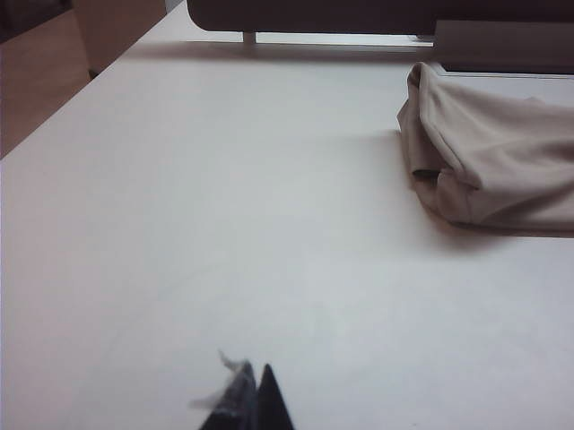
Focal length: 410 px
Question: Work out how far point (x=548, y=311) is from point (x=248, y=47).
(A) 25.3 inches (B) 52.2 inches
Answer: (A) 25.3 inches

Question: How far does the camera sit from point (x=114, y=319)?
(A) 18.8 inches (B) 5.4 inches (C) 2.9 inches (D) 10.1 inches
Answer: (D) 10.1 inches

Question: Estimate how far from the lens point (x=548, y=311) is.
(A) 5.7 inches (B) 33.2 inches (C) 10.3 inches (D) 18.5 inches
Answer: (C) 10.3 inches

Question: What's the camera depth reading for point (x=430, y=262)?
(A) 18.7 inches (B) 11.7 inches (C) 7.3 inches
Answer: (B) 11.7 inches

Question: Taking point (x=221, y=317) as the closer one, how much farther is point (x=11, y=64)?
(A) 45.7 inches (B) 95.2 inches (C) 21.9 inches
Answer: (B) 95.2 inches

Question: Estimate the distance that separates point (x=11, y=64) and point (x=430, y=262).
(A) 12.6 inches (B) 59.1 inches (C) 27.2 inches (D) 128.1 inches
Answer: (D) 128.1 inches

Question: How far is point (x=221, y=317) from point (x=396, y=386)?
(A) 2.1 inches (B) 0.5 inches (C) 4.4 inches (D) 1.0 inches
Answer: (C) 4.4 inches

